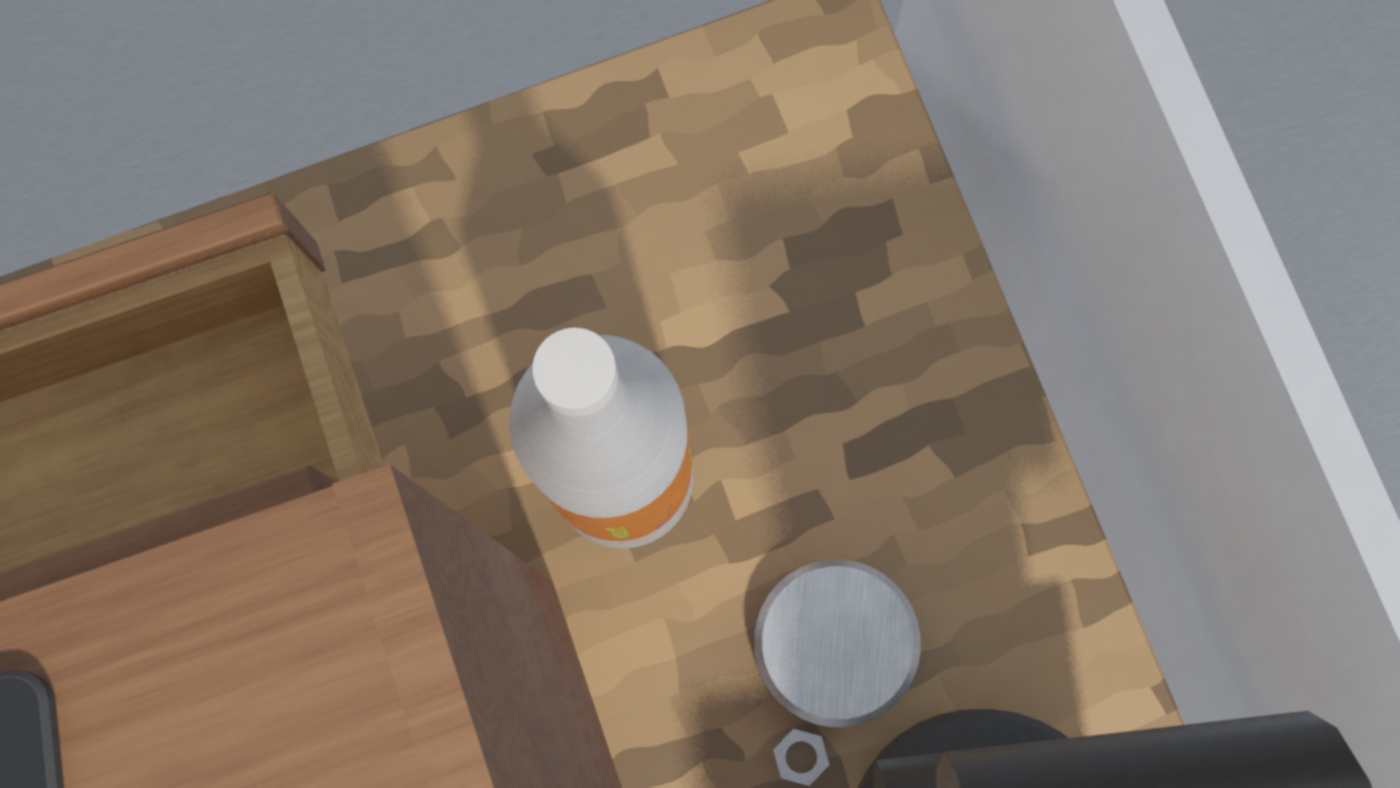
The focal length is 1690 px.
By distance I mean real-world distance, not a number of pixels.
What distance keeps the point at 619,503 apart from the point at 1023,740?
0.267m

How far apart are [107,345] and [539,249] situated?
13.67 inches

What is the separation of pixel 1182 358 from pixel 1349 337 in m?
0.831

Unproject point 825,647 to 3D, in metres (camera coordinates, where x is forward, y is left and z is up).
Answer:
(0.860, -0.064, -0.129)

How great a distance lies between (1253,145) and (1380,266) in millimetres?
160

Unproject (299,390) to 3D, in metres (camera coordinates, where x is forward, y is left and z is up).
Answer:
(0.639, 0.151, 0.001)

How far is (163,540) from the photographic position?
47.7 cm

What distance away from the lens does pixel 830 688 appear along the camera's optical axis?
856 mm

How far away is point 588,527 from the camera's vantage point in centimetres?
81.3

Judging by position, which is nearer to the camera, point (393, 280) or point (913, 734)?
point (913, 734)

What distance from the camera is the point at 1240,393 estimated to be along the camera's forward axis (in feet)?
2.444

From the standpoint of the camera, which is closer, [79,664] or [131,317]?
[79,664]

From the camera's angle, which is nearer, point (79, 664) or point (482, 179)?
point (79, 664)

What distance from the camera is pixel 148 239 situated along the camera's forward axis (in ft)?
1.913

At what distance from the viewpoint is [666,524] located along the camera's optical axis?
0.874 m

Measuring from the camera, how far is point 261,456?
0.635 metres

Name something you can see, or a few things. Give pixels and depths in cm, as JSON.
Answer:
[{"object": "can", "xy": [836, 643], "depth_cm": 86.0}]

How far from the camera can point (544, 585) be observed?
2.748ft
